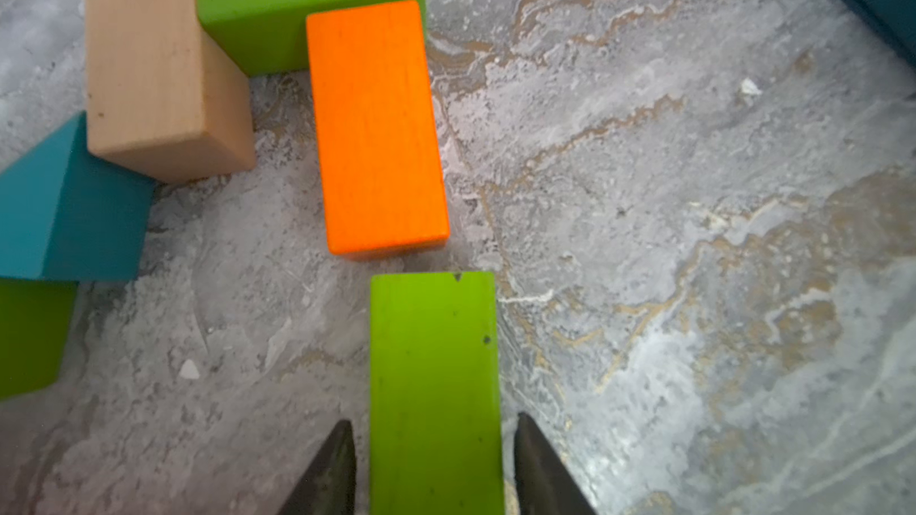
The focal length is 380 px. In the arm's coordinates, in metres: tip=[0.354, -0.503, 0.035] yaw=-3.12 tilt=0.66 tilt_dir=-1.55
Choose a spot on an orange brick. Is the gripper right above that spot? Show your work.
Orange brick: at (376, 128)
Going straight down, the gripper lands at: (434, 431)
Error right in the image ~ -0.014 m
Error up in the image ~ 0.069 m
Image right, in the arm's axes = (cos(yaw), sin(yaw)) = (cos(-3.12), sin(-3.12)) = (-1.000, -0.022)
Image up, in the arm's axes = (-sin(yaw), cos(yaw)) = (0.022, -1.000)
Move = error right * image right + error up * image up = -0.014 * (-1.000, -0.022) + 0.069 * (0.022, -1.000) = (0.016, -0.069) m
New position = tip + move = (0.354, -0.503) + (0.016, -0.069) = (0.370, -0.572) m
Length of the move = sqrt(0.016**2 + (-0.069)**2) = 0.071 m
Lined up (within 0.02 m)? 0.071 >= 0.02, so no
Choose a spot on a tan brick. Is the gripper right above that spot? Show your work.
Tan brick: at (147, 45)
Going straight down, the gripper lands at: (434, 431)
Error right in the image ~ -0.071 m
Error up in the image ~ 0.091 m
Image right, in the arm's axes = (cos(yaw), sin(yaw)) = (cos(-3.12), sin(-3.12)) = (-1.000, -0.022)
Image up, in the arm's axes = (-sin(yaw), cos(yaw)) = (0.022, -1.000)
Move = error right * image right + error up * image up = -0.071 * (-1.000, -0.022) + 0.091 * (0.022, -1.000) = (0.073, -0.089) m
New position = tip + move = (0.354, -0.503) + (0.073, -0.089) = (0.427, -0.592) m
Length of the move = sqrt(0.073**2 + (-0.089)**2) = 0.115 m
Lined up (within 0.02 m)? 0.115 >= 0.02, so no
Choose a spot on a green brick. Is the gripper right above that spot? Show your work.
Green brick: at (433, 386)
Going straight down, the gripper lands at: (434, 431)
Error right in the image ~ 0.000 m
Error up in the image ~ 0.012 m
Image right, in the arm's axes = (cos(yaw), sin(yaw)) = (cos(-3.12), sin(-3.12)) = (-1.000, -0.022)
Image up, in the arm's axes = (-sin(yaw), cos(yaw)) = (0.022, -1.000)
Move = error right * image right + error up * image up = 0.000 * (-1.000, -0.022) + 0.012 * (0.022, -1.000) = (0.000, -0.012) m
New position = tip + move = (0.354, -0.503) + (0.000, -0.012) = (0.354, -0.515) m
Length of the move = sqrt(0.000**2 + (-0.012)**2) = 0.012 m
Lined up (within 0.02 m)? 0.012 < 0.02, so yes
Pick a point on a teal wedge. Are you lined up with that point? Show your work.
Teal wedge: at (34, 216)
Going straight down, the gripper lands at: (434, 431)
Error right in the image ~ -0.094 m
Error up in the image ~ 0.050 m
Image right, in the arm's axes = (cos(yaw), sin(yaw)) = (cos(-3.12), sin(-3.12)) = (-1.000, -0.022)
Image up, in the arm's axes = (-sin(yaw), cos(yaw)) = (0.022, -1.000)
Move = error right * image right + error up * image up = -0.094 * (-1.000, -0.022) + 0.050 * (0.022, -1.000) = (0.095, -0.048) m
New position = tip + move = (0.354, -0.503) + (0.095, -0.048) = (0.449, -0.551) m
Length of the move = sqrt(0.095**2 + (-0.048)**2) = 0.106 m
Lined up (within 0.02 m)? 0.106 >= 0.02, so no
